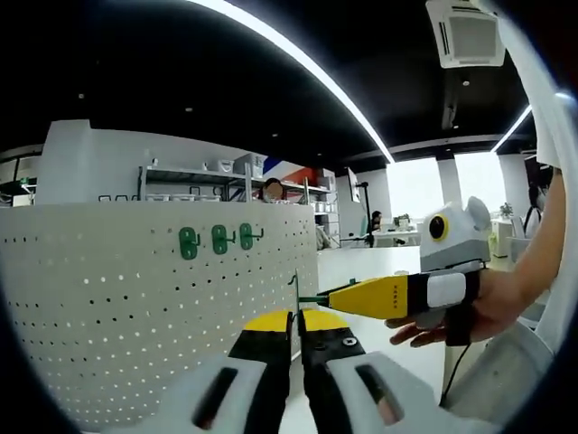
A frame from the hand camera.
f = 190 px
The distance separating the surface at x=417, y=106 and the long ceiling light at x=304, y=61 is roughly 251.4 centimeters.
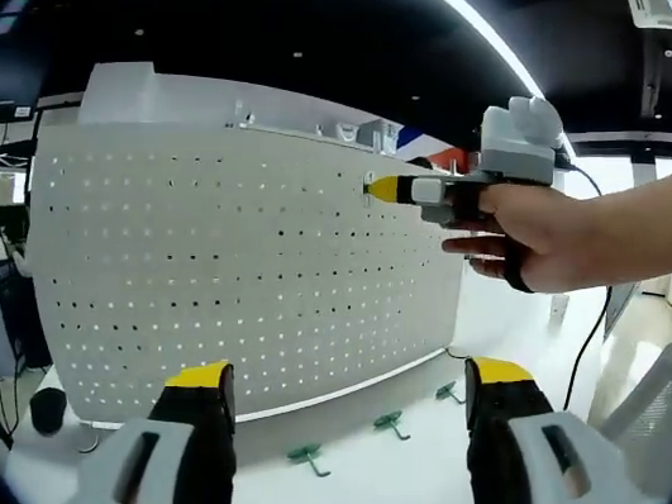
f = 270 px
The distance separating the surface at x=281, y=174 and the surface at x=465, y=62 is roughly 300.8 centimeters.
